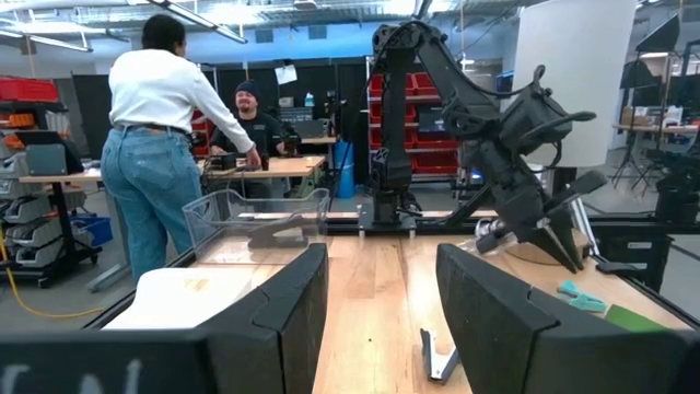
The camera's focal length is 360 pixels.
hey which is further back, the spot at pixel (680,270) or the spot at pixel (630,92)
the spot at pixel (630,92)
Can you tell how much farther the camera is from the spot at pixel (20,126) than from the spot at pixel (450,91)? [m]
1.79 meters
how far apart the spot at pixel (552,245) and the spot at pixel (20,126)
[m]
3.17 meters
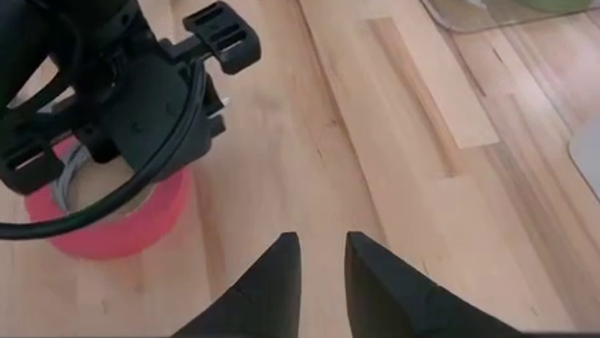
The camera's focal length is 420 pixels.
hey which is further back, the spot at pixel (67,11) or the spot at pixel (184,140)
the spot at pixel (184,140)
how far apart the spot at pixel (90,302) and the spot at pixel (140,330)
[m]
0.04 meters
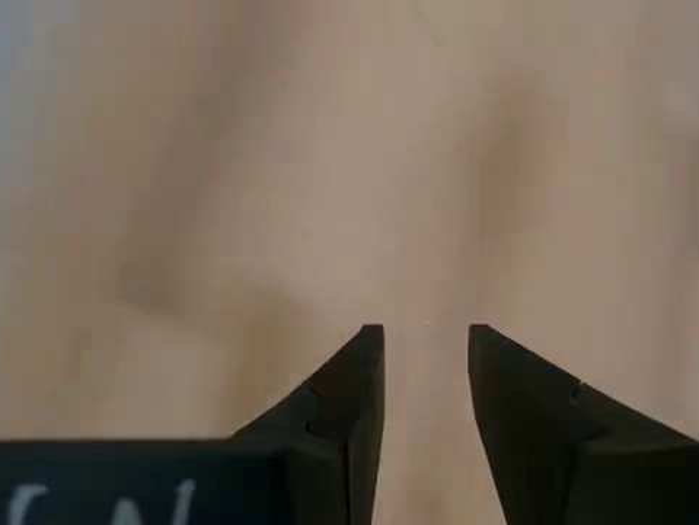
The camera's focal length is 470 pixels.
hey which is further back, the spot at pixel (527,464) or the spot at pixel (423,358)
the spot at pixel (423,358)
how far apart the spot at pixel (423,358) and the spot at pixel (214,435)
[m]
0.09 meters
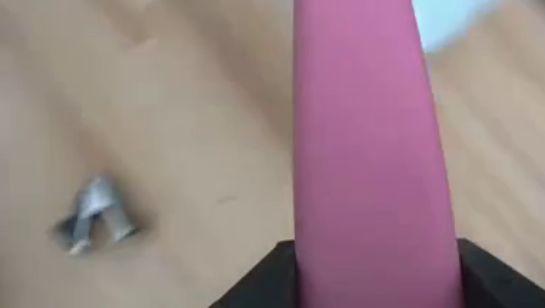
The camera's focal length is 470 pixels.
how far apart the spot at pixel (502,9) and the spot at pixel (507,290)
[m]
0.40 meters
